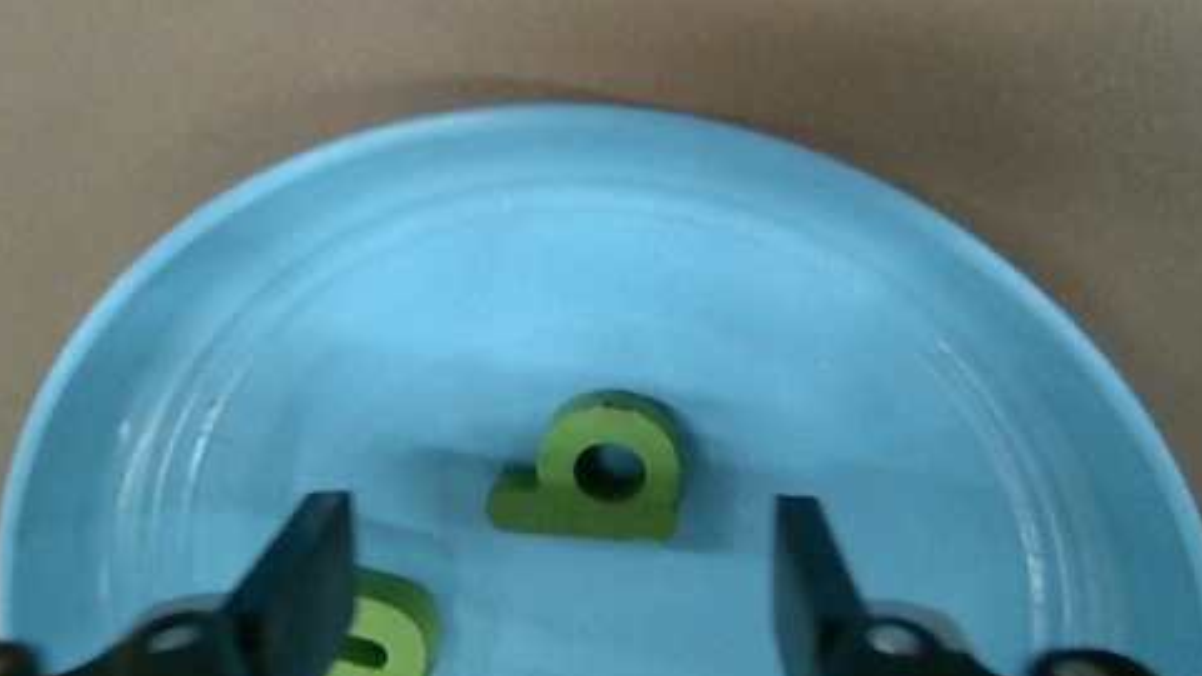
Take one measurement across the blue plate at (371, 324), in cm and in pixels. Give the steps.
Actual size ≈ 17.3 cm
Edge pixels: (14, 464), (1153, 428)
Apparent size = √((1153 - 14)² + (464 - 428)²) = 1140 px
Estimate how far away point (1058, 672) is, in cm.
10.4
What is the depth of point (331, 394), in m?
0.173
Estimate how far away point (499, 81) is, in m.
0.161
